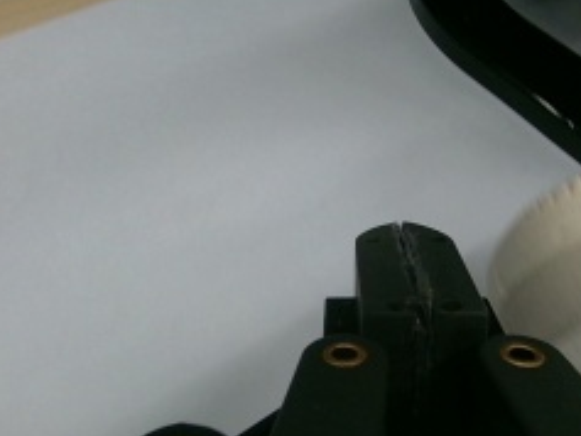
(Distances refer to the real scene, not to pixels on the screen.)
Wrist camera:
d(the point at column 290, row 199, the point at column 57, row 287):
9.3 centimeters.
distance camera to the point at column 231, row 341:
18.7 centimeters.
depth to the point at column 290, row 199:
21.9 centimeters.
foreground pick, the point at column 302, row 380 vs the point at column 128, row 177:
The point at column 302, row 380.
